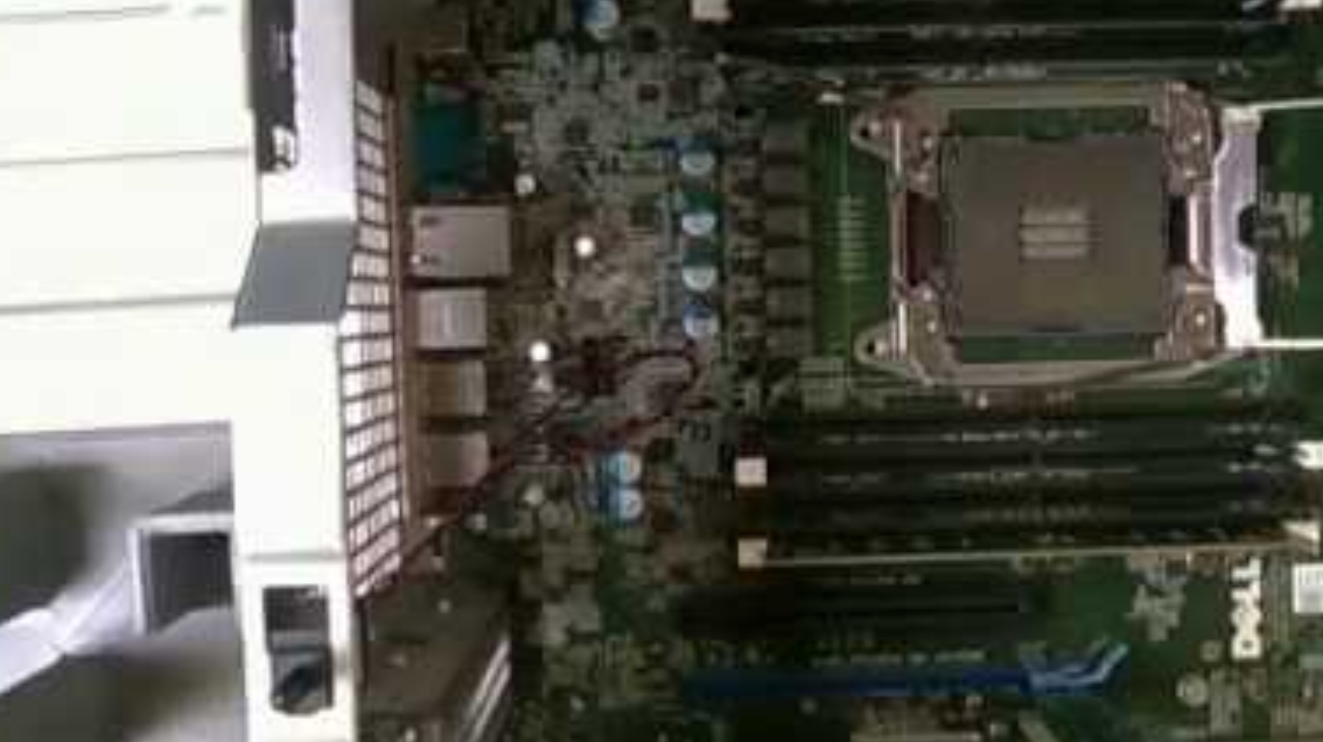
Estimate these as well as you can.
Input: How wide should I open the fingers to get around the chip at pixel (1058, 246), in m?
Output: 0.056m.
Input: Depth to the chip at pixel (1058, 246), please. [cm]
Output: 35.5cm.
